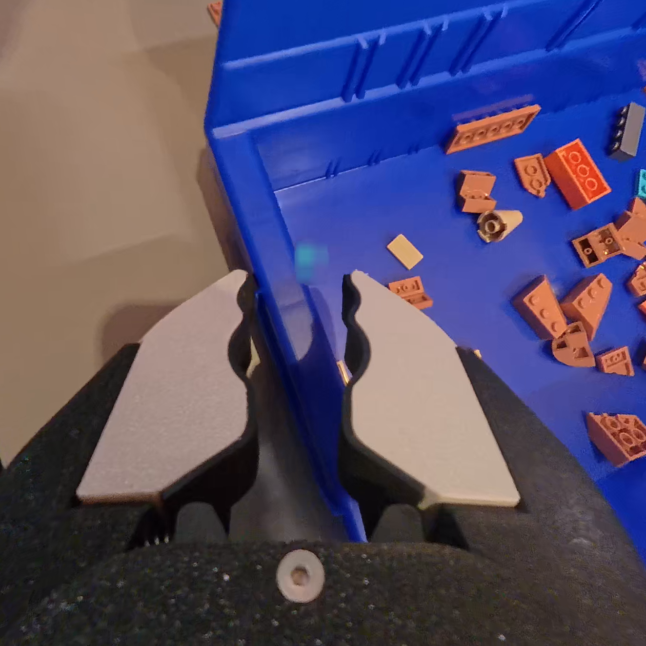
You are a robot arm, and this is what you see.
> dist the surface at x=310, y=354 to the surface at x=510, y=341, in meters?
About 0.117m.
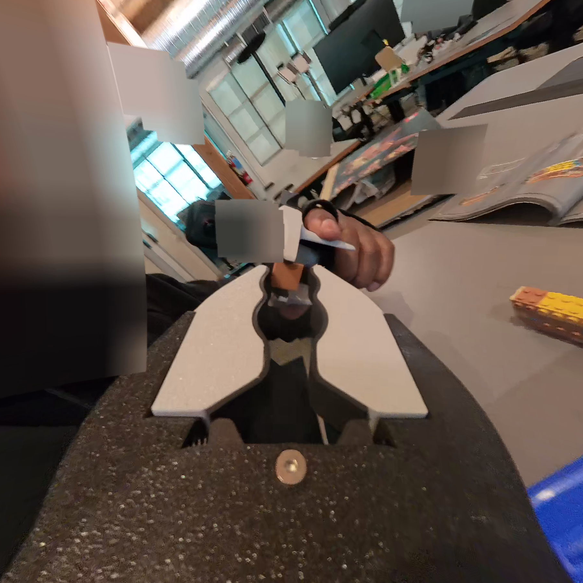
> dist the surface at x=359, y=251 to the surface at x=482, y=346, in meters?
About 0.139m.
